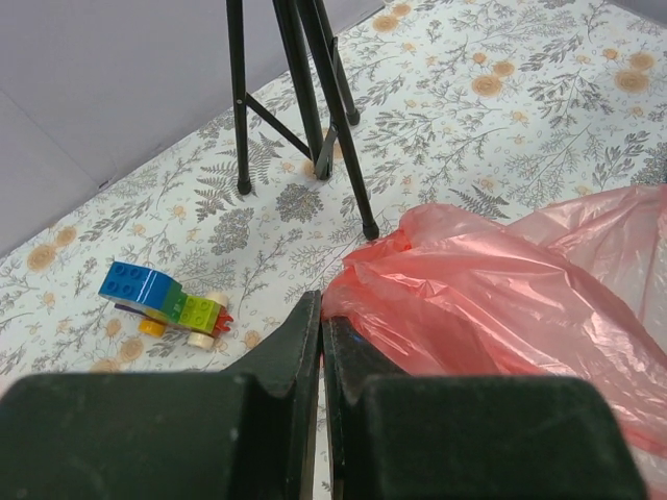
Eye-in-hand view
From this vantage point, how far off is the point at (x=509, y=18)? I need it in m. 0.613 m
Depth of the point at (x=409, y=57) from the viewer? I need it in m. 0.605 m
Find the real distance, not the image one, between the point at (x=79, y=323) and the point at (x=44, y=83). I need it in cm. 27.8 cm
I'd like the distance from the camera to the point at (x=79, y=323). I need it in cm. 49.1 cm
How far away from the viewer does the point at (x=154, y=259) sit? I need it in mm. 515 mm
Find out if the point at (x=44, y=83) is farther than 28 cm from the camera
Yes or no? yes
